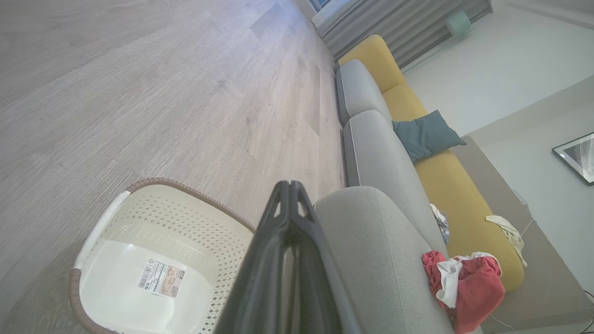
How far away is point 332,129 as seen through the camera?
1745mm

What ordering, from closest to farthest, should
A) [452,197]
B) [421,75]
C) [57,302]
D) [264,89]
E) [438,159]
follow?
[57,302] < [264,89] < [452,197] < [438,159] < [421,75]

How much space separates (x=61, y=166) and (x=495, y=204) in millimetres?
2199

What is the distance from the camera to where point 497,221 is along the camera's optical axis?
1273 millimetres

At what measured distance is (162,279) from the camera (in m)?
0.431

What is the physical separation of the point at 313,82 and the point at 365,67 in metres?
1.185

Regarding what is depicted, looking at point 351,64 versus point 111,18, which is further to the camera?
point 351,64

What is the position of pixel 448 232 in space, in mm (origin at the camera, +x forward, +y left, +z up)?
(1278, -889, -420)

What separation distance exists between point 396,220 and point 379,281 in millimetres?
204

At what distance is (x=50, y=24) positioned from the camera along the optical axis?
48.0 centimetres

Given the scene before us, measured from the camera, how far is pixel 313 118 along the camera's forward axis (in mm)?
1506

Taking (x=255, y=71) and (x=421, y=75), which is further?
(x=421, y=75)

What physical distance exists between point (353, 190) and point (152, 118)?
0.619 metres

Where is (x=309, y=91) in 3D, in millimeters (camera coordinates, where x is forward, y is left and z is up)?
(1705, -109, 516)

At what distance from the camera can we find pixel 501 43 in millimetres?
2557

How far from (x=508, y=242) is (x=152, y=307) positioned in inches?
64.60

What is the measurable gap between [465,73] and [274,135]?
111.57 inches

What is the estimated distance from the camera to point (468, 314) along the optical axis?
527mm

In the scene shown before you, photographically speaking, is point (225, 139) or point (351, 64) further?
point (351, 64)

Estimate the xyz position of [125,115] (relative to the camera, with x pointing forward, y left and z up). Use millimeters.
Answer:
(537, 408, 108)

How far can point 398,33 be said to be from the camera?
10.822ft

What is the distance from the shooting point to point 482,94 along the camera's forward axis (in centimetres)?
228.8

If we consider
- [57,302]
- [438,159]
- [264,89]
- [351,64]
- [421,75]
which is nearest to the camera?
[57,302]
